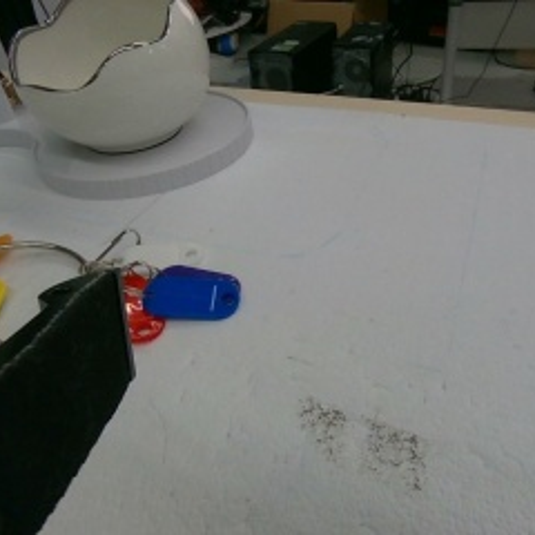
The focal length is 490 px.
> How long is the blue tag at (190,293), as best you can tell in meters? Just the number.
0.04
